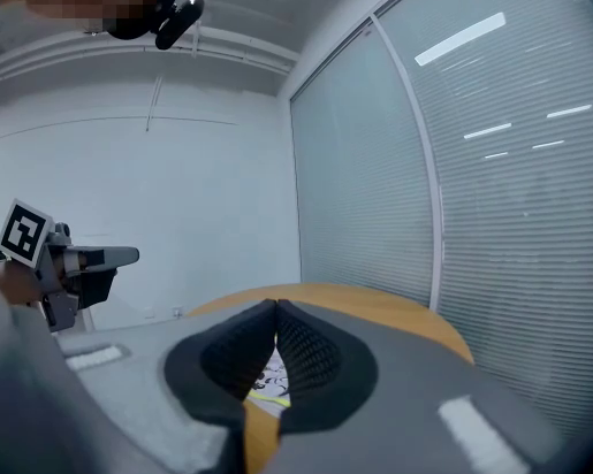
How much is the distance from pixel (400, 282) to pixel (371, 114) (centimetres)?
94 centimetres
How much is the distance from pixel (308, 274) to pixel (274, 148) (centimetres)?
136 centimetres
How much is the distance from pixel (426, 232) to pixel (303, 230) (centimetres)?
100 centimetres
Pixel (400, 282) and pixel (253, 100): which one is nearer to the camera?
pixel (400, 282)
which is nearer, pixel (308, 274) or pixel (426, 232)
pixel (426, 232)
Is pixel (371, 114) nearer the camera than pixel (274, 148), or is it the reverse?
pixel (371, 114)
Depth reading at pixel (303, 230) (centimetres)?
155 centimetres
